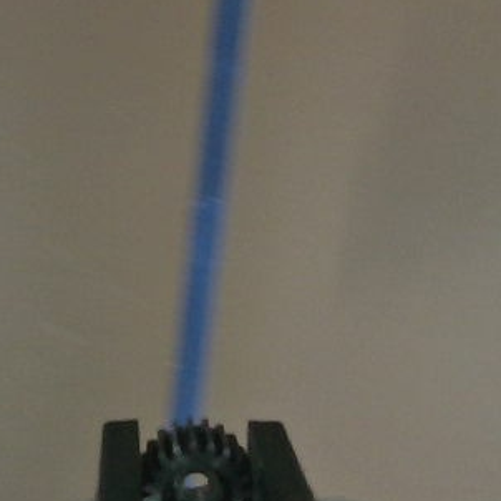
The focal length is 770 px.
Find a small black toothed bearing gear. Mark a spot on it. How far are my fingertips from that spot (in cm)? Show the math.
Where the fingertips would meet: pixel (192, 470), depth ≈ 16.0 cm
Small black toothed bearing gear: pixel (196, 470), depth ≈ 13.7 cm
Ahead = object depth - fingertip depth = 13.7 - 16.0 = -2.3 cm
Right of the fingertips ≈ -0.1 cm
Down from the fingertips ≈ -0.8 cm
Straight-line distance = sqrt(ahead^2 + right^2 + down^2) = sqrt((-2.3)^2 + (-0.1)^2 + (-0.8)^2) = 2.4 cm
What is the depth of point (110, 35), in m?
0.232
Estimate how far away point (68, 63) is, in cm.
23.4
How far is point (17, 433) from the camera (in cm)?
25.6
